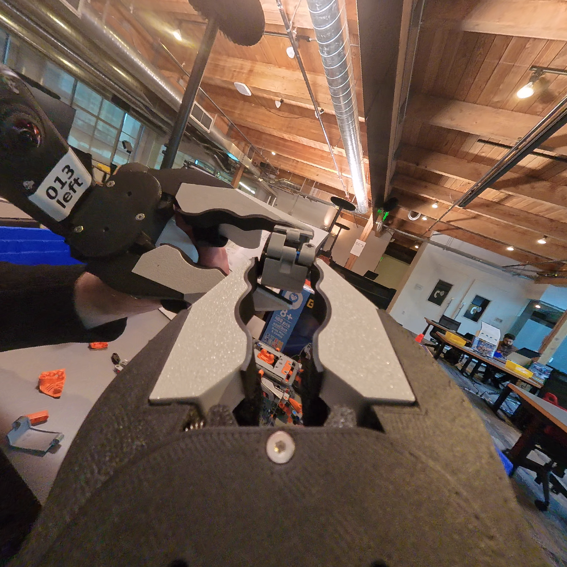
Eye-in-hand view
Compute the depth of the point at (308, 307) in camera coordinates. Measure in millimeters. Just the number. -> 520
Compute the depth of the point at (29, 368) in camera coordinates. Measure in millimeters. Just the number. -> 327
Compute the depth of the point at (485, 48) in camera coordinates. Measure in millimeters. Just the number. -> 2262
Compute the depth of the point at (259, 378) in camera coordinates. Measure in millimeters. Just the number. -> 346
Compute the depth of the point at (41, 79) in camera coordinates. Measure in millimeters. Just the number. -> 4627
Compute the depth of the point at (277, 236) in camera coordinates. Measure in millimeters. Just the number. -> 132
